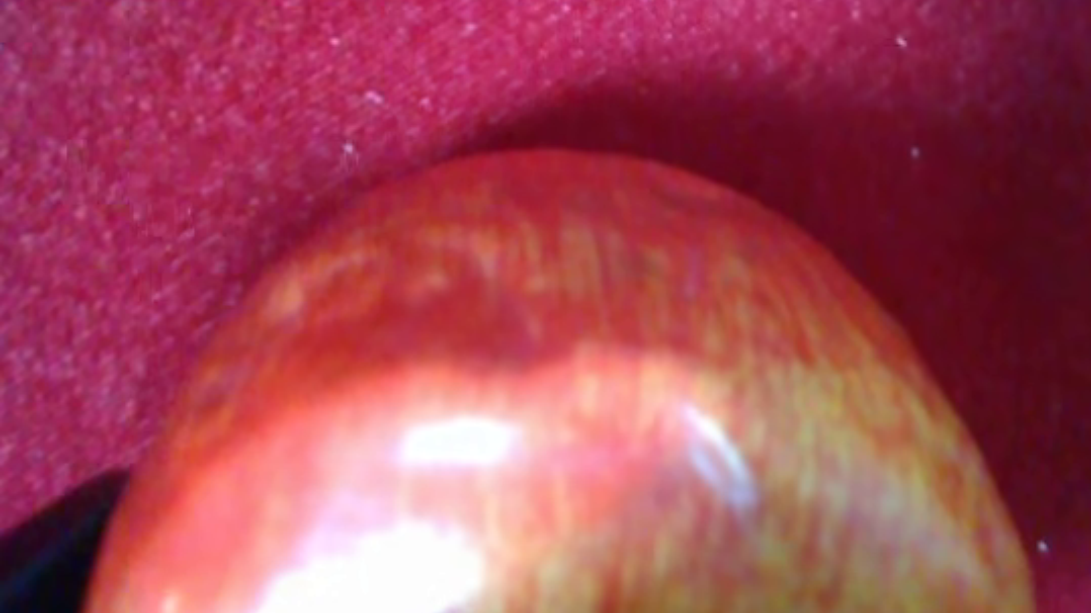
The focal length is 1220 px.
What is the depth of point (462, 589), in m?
0.07
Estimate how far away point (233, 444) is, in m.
0.08
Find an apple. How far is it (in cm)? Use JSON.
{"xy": [567, 440], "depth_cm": 7.5}
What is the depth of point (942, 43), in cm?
13.5
